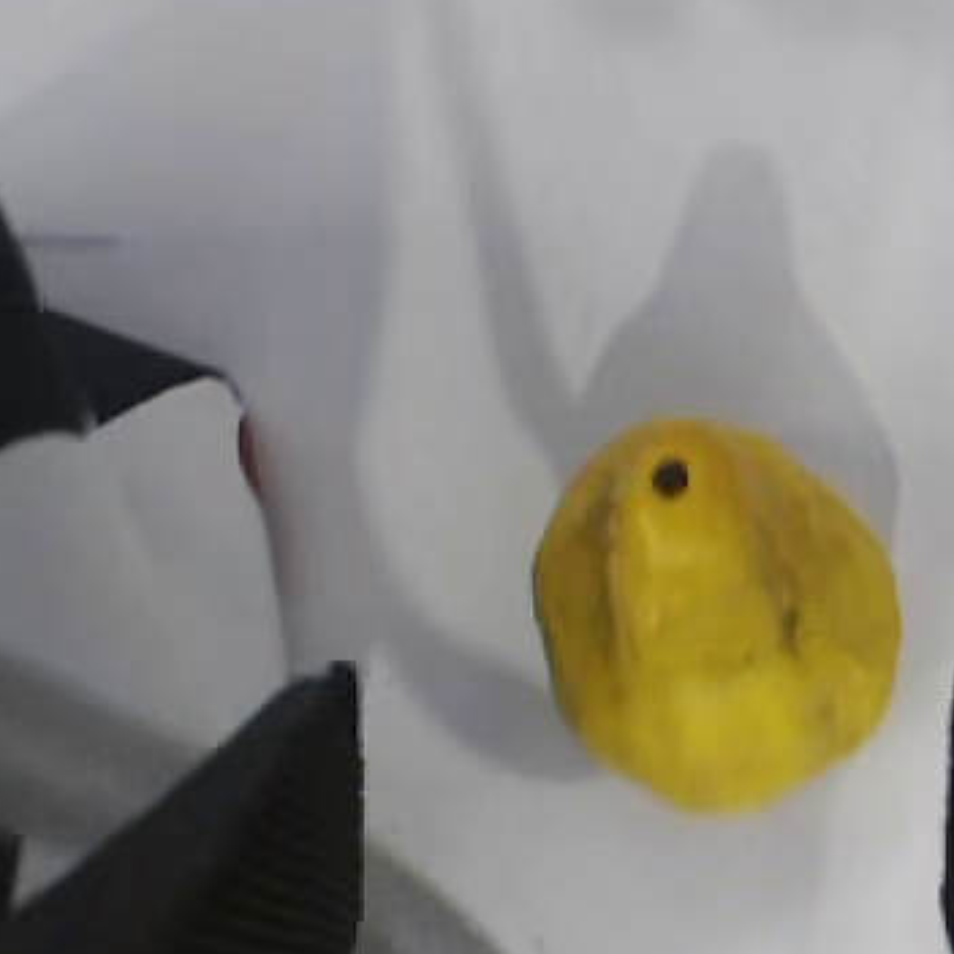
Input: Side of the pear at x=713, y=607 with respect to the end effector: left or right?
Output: The pear at x=713, y=607 lies to the gripper's right.
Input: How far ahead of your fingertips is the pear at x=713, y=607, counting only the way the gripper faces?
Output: The forward offset of the pear at x=713, y=607 from the gripper's fingertips along the tool axis is 9 cm.
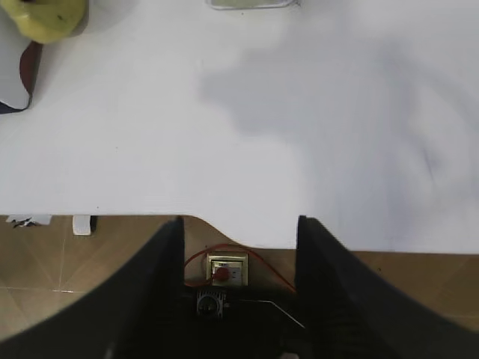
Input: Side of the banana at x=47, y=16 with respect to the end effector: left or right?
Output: The banana at x=47, y=16 lies to the gripper's left.
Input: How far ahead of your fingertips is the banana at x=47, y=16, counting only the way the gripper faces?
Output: The forward offset of the banana at x=47, y=16 from the gripper's fingertips along the tool axis is 23 cm.
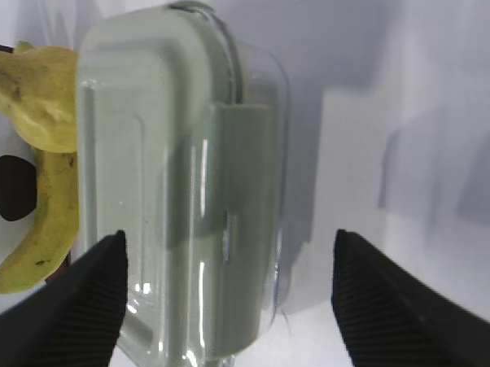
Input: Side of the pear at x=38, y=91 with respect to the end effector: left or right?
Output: The pear at x=38, y=91 lies to the gripper's left.
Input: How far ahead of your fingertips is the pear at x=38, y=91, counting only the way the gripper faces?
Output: The forward offset of the pear at x=38, y=91 from the gripper's fingertips along the tool axis is 15 cm.
